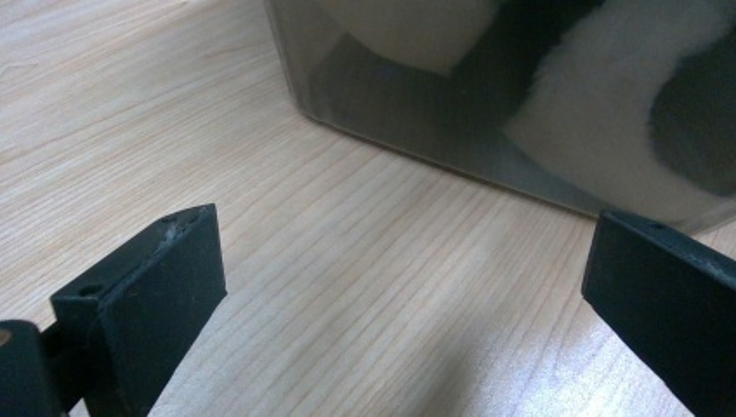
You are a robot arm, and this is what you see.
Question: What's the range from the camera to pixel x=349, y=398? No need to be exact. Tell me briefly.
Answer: Roughly 12 cm from the viewpoint.

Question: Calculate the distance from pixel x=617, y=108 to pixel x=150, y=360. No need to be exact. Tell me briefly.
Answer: About 14 cm.

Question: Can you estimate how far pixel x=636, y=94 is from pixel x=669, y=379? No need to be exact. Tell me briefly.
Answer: 8 cm

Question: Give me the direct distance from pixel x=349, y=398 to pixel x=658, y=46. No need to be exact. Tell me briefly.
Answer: 13 cm or so.

